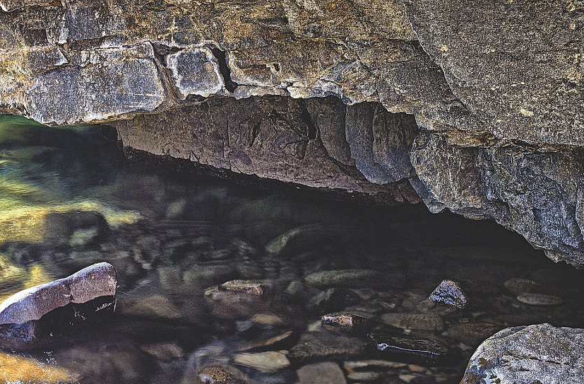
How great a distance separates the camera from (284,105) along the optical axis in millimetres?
7996

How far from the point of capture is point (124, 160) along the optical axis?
9.71 m

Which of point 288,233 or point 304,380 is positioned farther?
point 288,233

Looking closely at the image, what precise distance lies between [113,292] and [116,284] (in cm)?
42

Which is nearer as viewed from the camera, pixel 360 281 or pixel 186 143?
pixel 360 281

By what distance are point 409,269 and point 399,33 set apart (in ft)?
8.19

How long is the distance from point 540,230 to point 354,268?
173 cm

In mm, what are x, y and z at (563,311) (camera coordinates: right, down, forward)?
(2333, 1058, 5969)

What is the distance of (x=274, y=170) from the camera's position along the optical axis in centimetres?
842

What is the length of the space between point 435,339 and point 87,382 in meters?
2.80

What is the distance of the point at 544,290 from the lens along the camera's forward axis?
6336 mm

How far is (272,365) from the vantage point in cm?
496

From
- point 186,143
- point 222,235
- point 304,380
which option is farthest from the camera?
point 186,143

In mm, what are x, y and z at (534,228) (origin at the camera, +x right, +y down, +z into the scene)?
(2040, 333, 5878)

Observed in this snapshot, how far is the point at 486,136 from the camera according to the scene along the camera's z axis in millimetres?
5732

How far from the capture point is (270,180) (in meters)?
8.59

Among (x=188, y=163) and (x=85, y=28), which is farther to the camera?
(x=188, y=163)

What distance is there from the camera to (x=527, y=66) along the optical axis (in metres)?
4.51

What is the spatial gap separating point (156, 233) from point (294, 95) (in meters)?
2.40

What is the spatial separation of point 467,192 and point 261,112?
2.87 m

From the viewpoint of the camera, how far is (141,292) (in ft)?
19.7

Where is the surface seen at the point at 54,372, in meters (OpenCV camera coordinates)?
(-1.79, 1.35, 4.61)

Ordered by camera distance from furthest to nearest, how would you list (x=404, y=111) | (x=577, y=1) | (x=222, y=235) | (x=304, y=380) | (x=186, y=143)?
1. (x=186, y=143)
2. (x=222, y=235)
3. (x=404, y=111)
4. (x=304, y=380)
5. (x=577, y=1)
